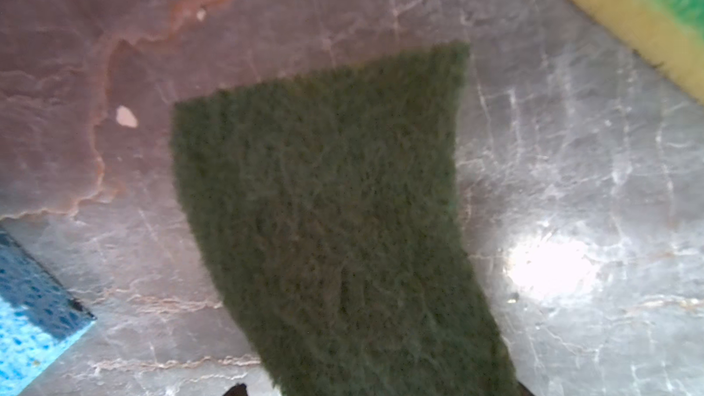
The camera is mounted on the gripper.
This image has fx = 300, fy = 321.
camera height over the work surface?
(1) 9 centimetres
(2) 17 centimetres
1

